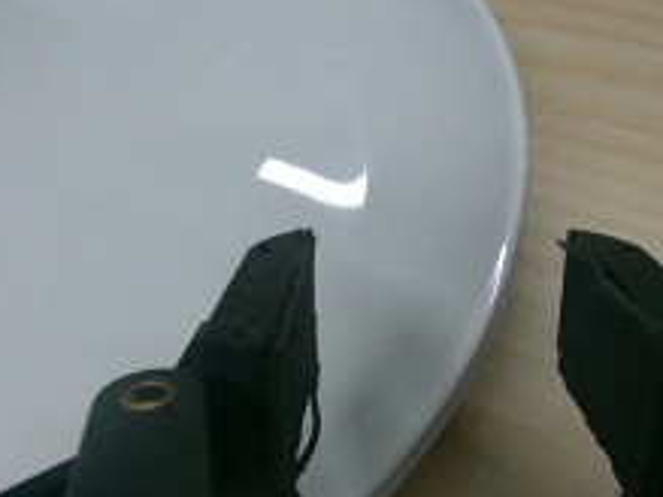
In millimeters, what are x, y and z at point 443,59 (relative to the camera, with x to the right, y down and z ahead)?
(28, -47, 160)

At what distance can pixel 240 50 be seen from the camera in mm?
189

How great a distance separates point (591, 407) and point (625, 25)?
13.2 cm

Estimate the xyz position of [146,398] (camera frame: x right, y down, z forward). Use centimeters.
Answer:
(-1.9, 1.5, 7.0)

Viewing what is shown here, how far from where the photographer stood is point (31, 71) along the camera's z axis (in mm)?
199

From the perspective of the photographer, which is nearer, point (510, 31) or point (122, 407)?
point (122, 407)

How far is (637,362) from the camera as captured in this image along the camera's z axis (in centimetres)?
7.2

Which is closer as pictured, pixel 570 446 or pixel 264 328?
pixel 264 328

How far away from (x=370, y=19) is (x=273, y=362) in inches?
5.04

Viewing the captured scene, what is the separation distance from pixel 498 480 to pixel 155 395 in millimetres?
83

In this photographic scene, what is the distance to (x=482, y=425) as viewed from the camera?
0.13 meters

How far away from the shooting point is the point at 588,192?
15.3cm

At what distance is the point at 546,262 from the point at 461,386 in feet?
0.18

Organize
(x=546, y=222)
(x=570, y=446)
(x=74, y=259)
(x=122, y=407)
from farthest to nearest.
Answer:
1. (x=74, y=259)
2. (x=546, y=222)
3. (x=570, y=446)
4. (x=122, y=407)

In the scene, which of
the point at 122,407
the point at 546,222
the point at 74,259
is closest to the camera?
the point at 122,407

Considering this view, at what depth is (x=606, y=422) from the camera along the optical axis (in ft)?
0.26

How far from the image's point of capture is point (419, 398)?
0.342 ft

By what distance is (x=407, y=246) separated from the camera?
0.14m

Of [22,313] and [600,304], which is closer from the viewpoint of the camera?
[600,304]

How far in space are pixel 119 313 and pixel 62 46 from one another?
9.0cm

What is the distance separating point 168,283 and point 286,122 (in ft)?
0.17

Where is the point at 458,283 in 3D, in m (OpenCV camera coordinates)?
(0.024, 0.006, 0.121)

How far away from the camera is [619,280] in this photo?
7.8 centimetres
